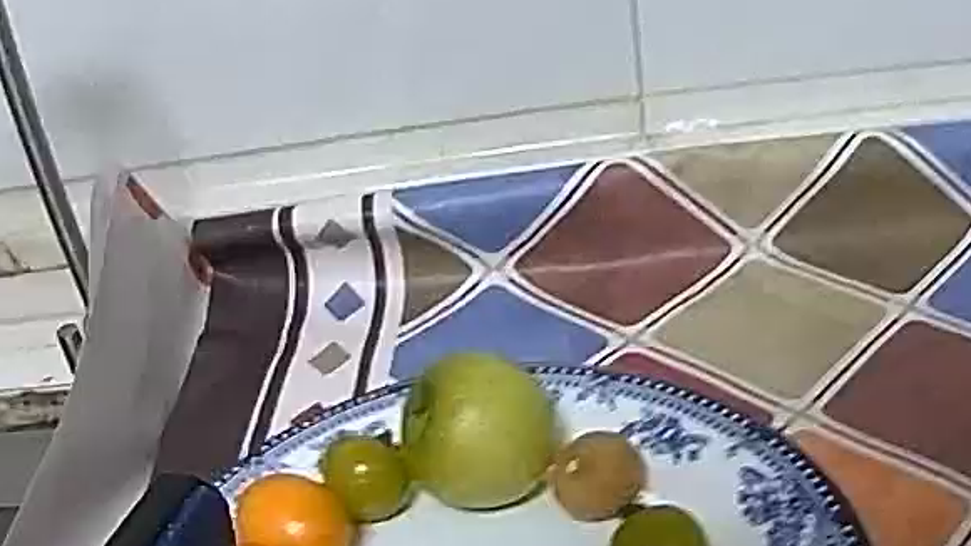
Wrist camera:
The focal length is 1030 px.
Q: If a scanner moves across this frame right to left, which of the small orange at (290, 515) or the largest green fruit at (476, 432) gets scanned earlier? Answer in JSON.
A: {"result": "the largest green fruit"}
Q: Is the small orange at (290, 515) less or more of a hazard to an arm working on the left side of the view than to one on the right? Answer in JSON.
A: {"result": "more"}
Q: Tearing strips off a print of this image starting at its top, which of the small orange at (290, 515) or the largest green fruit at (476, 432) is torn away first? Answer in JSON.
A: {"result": "the largest green fruit"}
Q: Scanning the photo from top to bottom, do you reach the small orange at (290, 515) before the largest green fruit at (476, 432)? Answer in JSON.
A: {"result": "no"}
